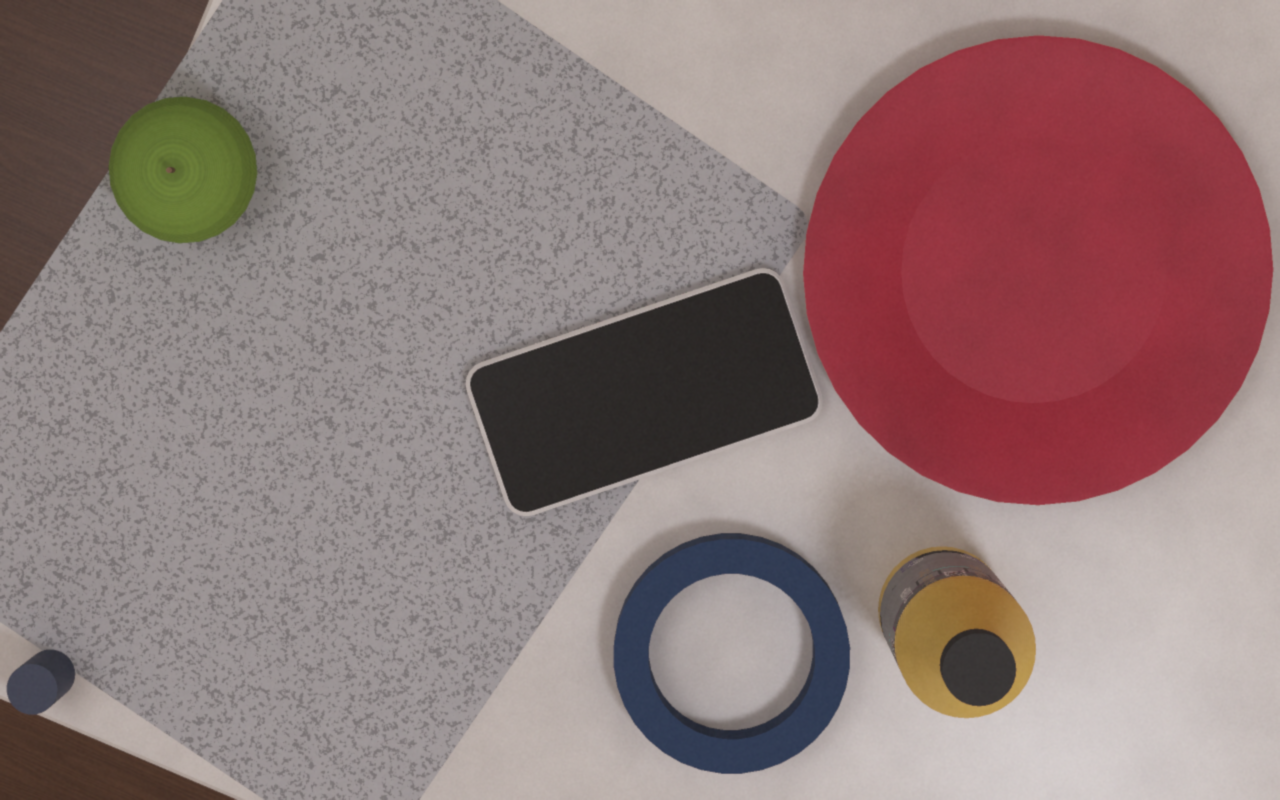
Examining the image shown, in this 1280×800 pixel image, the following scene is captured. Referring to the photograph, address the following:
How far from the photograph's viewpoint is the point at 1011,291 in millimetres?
1433

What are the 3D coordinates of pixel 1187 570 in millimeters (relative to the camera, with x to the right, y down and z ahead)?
(252, 79, 1446)

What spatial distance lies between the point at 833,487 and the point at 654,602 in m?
0.10

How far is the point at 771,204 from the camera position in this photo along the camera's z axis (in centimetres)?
143.5

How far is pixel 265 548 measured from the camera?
4.751ft

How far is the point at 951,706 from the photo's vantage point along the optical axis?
131.6 centimetres

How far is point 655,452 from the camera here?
1.44m

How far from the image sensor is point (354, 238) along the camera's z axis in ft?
4.71

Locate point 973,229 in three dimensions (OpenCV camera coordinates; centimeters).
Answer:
(15.2, -7.8, 143.1)

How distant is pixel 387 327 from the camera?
1.44m

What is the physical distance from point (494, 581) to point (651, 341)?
0.437 ft

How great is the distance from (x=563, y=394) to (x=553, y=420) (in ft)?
0.04

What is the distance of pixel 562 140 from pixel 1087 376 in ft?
0.86

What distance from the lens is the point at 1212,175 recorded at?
1.42 metres
